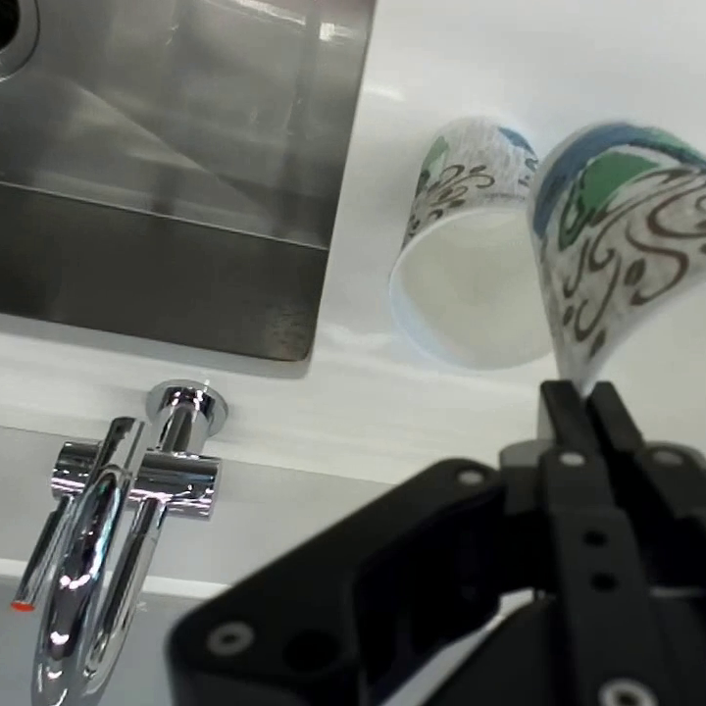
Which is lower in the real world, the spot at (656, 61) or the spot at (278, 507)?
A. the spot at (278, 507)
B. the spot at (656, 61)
B
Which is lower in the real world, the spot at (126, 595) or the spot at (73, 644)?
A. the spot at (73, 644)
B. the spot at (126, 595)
B
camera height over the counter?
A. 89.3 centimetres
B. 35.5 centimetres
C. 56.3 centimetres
B
